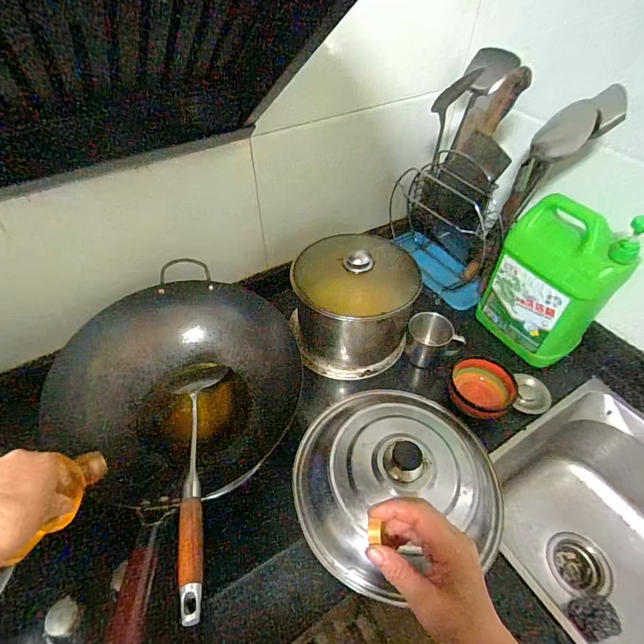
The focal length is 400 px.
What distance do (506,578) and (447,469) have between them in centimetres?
15.8

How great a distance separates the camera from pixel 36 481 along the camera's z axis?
33.4 cm

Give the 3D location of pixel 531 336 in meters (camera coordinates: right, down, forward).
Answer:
(0.390, 0.027, 0.739)

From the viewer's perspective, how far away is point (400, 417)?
648mm

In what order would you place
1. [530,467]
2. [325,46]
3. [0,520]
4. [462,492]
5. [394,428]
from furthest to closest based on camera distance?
[325,46] > [530,467] > [394,428] > [462,492] > [0,520]

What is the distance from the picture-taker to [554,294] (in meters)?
0.672

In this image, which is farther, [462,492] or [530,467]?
[530,467]

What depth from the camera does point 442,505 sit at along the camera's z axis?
1.825ft

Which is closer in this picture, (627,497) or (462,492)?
(462,492)

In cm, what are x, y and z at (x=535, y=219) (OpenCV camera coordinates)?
(38.0, -18.4, 70.7)

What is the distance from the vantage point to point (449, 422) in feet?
2.154

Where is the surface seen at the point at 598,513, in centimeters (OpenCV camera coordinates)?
(52.5, 36.3, 75.2)

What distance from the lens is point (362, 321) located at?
672mm

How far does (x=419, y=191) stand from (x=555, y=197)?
32.5 centimetres

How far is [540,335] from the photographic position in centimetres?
72.4

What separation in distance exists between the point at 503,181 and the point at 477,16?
31.4cm

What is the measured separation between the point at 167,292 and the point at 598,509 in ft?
2.928

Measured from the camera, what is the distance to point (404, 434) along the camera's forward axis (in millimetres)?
610

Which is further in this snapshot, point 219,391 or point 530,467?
point 530,467

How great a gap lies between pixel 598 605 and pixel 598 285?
515 mm

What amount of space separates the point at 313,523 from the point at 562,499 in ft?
1.782

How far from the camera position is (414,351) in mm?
787

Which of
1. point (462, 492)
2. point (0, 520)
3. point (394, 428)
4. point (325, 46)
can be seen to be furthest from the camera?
point (325, 46)
